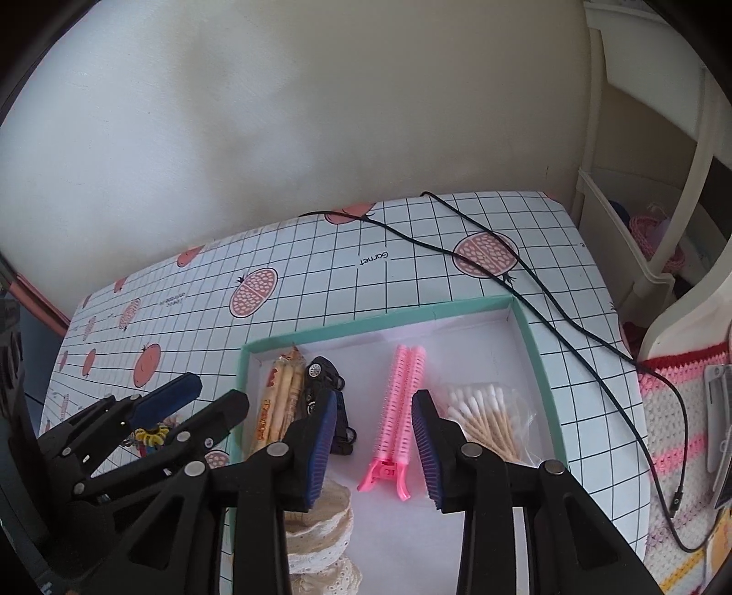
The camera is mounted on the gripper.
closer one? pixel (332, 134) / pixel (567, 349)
Pixel (567, 349).
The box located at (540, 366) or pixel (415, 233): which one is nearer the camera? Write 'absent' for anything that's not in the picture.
The box located at (540, 366).
